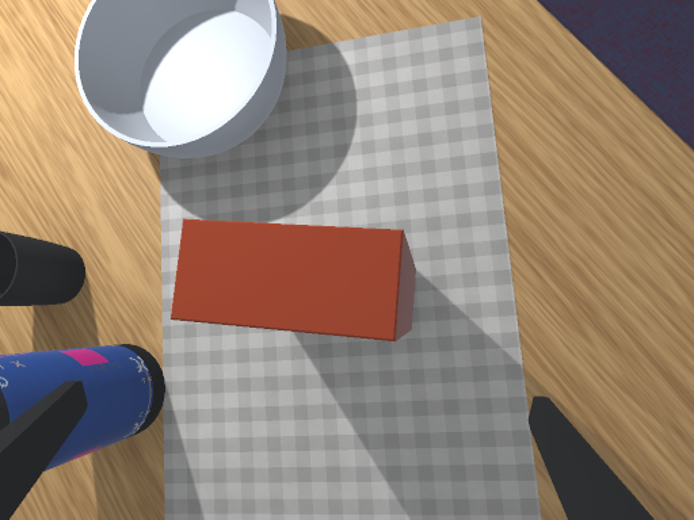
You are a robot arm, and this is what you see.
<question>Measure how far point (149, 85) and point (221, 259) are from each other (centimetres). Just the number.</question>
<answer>24.8</answer>
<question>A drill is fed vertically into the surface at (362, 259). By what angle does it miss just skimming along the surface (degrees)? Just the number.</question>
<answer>90</answer>
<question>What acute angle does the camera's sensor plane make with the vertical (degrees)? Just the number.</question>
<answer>77</answer>
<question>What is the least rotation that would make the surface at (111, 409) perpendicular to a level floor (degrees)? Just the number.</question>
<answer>0</answer>
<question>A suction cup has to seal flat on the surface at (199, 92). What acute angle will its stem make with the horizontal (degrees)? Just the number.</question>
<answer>90</answer>
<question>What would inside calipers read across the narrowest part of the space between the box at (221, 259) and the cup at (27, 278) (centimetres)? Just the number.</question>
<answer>16.4</answer>
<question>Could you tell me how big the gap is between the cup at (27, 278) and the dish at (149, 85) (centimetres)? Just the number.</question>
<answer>9.6</answer>
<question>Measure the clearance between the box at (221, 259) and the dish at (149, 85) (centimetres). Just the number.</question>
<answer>8.3</answer>
